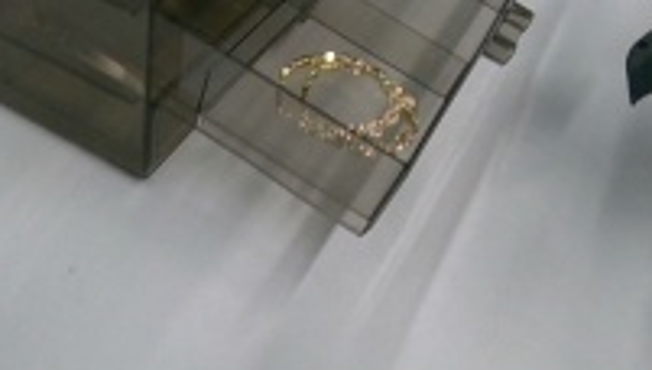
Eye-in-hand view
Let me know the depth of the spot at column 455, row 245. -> 26.4cm.
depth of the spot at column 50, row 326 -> 20.3cm.
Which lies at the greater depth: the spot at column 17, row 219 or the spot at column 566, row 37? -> The spot at column 566, row 37.
